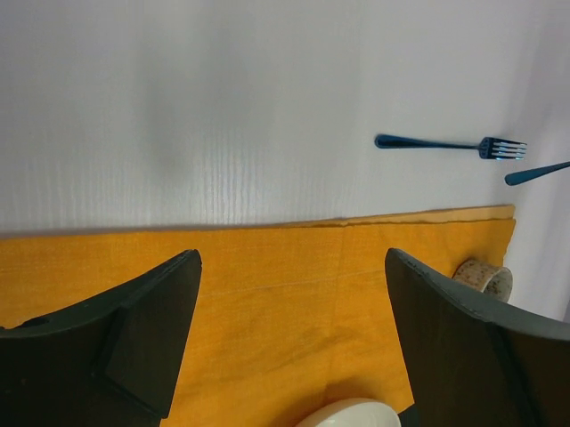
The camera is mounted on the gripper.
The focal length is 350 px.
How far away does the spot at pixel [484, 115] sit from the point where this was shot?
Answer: about 36.2 cm
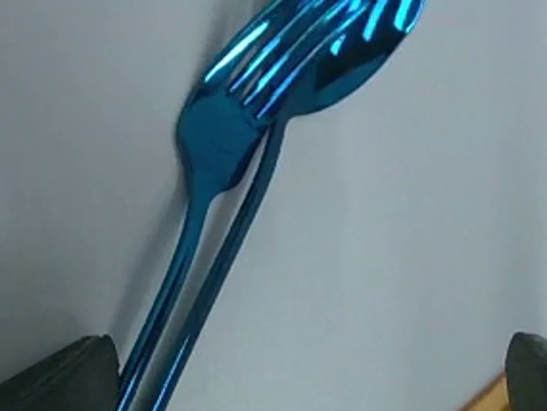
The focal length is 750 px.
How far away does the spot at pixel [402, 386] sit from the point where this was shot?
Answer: about 24.4 cm
